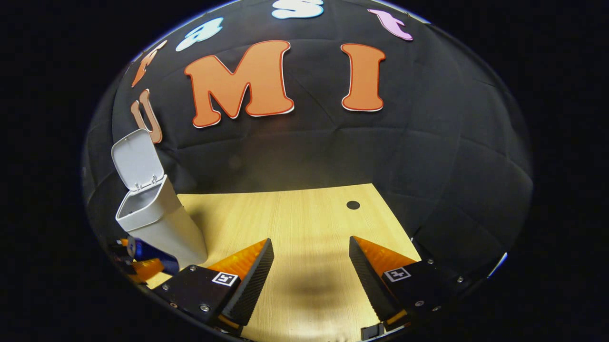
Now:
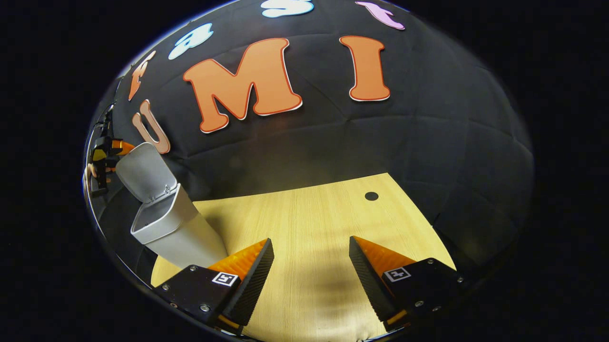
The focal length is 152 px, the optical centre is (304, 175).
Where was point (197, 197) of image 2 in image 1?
[182, 190]
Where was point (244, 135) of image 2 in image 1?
[235, 133]
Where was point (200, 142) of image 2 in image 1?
[191, 136]
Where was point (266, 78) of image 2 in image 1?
[262, 80]
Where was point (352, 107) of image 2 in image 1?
[343, 115]
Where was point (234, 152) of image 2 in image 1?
[222, 150]
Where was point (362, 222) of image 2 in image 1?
[341, 229]
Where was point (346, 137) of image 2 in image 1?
[334, 145]
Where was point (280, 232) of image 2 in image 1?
[260, 233]
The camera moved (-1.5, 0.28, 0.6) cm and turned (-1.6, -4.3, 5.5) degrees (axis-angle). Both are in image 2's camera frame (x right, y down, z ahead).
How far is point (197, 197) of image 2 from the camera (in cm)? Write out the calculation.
Match in image 1: (182, 190)
Lens distortion: too large to triangulate
Depth by eye ≈ 68.1 cm
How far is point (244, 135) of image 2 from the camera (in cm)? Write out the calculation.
Match in image 1: (235, 133)
Lens distortion: too large to triangulate
Depth by eye ≈ 46.2 cm
